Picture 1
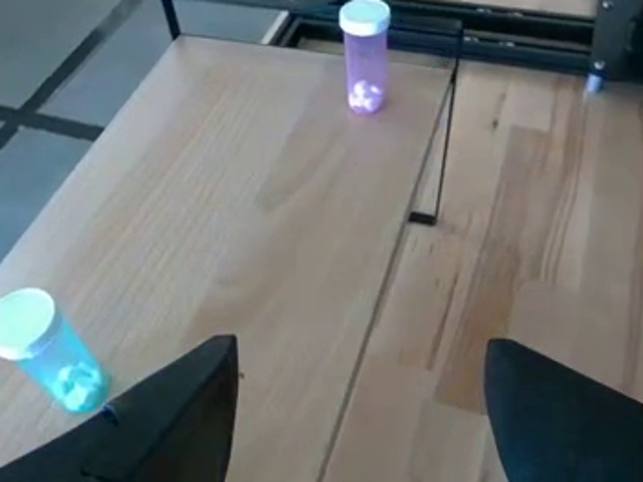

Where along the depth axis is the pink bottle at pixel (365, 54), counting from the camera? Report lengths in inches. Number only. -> 13.3
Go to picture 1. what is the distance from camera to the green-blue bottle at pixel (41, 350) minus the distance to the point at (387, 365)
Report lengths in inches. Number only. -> -8.0
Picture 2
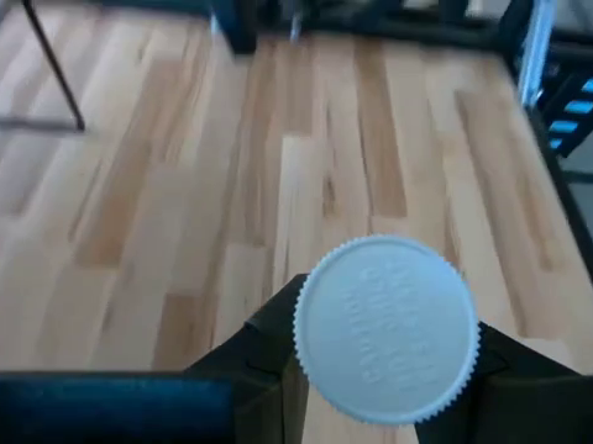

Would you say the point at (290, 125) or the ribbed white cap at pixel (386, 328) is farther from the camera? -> point at (290, 125)
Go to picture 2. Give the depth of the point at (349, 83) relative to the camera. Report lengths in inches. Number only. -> 20.1
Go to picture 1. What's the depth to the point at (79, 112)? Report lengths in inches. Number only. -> 76.0
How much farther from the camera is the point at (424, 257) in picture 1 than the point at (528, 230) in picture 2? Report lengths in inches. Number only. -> 2.5
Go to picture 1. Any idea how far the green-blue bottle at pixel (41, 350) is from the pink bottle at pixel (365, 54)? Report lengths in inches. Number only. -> 9.0
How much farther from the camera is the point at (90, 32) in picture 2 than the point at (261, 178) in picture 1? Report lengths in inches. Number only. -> 7.2
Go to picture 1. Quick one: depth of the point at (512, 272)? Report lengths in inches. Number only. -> 17.9
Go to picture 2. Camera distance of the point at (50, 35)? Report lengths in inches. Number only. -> 19.9
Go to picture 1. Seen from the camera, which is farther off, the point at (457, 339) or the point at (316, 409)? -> point at (457, 339)
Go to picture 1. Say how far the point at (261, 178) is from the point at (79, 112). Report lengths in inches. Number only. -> 71.1
